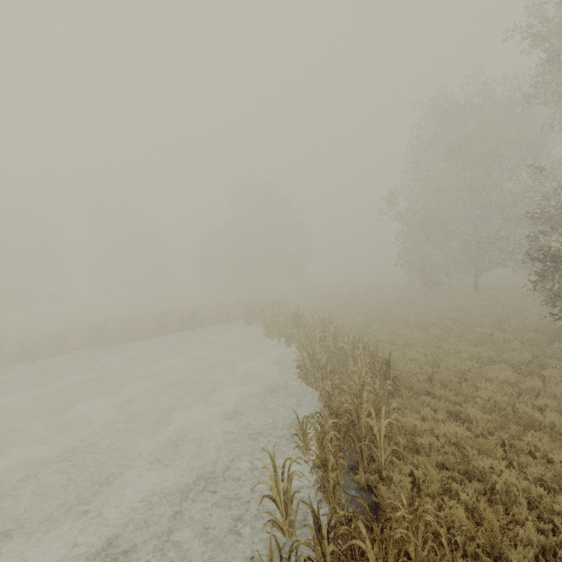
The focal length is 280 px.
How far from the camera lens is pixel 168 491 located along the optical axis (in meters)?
7.37

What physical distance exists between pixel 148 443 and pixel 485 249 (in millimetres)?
24862

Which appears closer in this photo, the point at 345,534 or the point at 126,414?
the point at 345,534

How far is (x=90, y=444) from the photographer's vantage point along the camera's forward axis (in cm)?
991

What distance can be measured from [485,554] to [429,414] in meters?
3.71

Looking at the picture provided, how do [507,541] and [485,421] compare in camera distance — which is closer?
[507,541]

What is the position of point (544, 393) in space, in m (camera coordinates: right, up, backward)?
(8.43, -3.60, -8.98)

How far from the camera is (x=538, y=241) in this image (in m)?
11.8

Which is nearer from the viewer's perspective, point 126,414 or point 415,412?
point 415,412

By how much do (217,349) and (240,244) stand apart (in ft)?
84.0

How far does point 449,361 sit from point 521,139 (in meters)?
21.8

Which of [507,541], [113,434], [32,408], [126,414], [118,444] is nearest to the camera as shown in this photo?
[507,541]

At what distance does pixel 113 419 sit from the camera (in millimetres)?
11508

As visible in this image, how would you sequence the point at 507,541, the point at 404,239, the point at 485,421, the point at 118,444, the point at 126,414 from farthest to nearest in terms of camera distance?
1. the point at 404,239
2. the point at 126,414
3. the point at 118,444
4. the point at 485,421
5. the point at 507,541

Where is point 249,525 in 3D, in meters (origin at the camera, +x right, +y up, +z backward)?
(-0.66, -5.22, -5.99)

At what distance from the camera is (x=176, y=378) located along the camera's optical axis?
1513 centimetres

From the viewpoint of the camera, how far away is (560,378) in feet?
31.9

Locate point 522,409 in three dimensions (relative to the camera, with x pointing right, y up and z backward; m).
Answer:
(6.75, -3.60, -7.87)

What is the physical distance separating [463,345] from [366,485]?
9.09 m

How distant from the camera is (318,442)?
6008mm

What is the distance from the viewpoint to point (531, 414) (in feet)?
25.5
